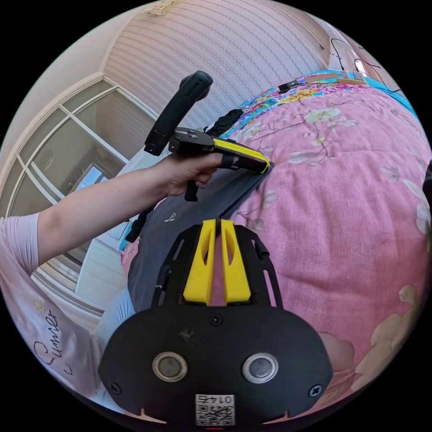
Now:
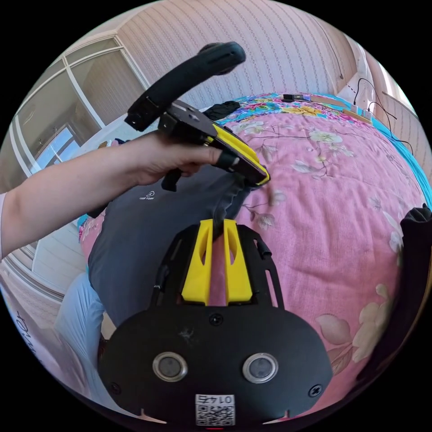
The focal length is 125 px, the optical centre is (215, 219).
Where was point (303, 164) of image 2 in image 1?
[300, 153]
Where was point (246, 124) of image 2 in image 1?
[246, 129]
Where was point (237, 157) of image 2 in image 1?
moved
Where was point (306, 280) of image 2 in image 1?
[298, 288]
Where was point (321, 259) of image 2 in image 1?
[318, 263]
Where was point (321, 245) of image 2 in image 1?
[317, 245]
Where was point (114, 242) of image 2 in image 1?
[146, 261]
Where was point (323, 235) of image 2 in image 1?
[320, 232]
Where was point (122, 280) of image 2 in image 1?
[150, 291]
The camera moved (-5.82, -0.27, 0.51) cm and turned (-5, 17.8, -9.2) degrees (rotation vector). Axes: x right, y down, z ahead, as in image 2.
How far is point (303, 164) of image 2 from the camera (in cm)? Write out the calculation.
Same point in image 1: (300, 153)
Lens distortion: too large to triangulate
Depth ≈ 17.4 cm
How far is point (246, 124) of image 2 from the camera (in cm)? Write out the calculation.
Same point in image 1: (246, 129)
Lens distortion: too large to triangulate
Depth ≈ 33.6 cm
